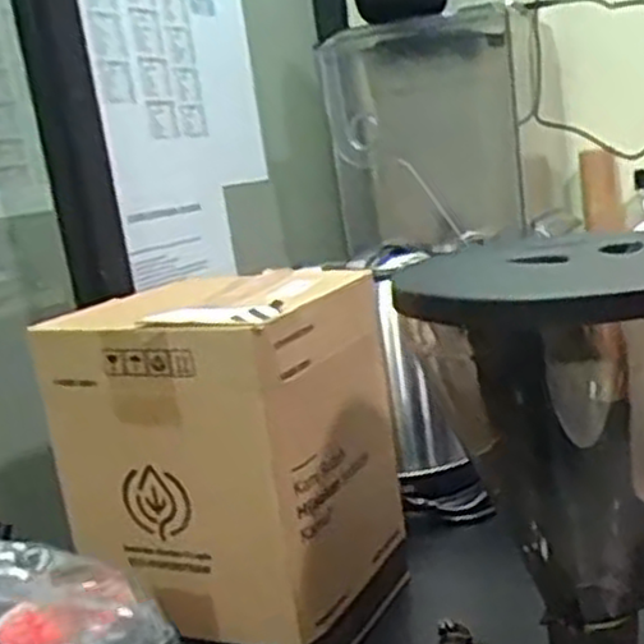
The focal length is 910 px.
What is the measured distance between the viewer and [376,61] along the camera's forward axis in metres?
0.966

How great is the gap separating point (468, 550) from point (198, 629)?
283 mm

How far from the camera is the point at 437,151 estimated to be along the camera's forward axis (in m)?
1.005

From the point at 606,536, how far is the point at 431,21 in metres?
0.571

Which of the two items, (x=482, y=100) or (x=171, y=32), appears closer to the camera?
(x=171, y=32)

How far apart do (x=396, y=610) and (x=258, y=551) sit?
0.545ft

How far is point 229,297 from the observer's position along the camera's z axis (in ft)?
2.069

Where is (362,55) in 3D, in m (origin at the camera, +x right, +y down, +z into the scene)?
(0.043, -0.270, 0.957)

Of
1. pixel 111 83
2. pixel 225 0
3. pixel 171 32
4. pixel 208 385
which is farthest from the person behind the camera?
pixel 225 0

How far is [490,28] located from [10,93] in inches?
19.57

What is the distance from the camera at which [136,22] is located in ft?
2.711

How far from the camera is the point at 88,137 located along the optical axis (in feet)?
2.648

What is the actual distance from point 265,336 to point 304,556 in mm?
140

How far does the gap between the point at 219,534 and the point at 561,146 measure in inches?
29.18

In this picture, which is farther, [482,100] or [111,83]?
[482,100]

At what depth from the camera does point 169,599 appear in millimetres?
578

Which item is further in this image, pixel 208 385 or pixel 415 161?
pixel 415 161

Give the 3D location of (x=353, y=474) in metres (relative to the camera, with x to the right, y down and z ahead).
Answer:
(0.021, 0.103, 0.608)

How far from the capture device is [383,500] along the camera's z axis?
25.74 inches

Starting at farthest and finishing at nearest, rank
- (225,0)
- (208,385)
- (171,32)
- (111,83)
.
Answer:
(225,0) → (171,32) → (111,83) → (208,385)

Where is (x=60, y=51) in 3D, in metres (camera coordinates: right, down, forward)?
(-0.199, -0.206, 0.748)

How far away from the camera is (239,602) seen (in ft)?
1.847

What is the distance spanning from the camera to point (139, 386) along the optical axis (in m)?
0.552
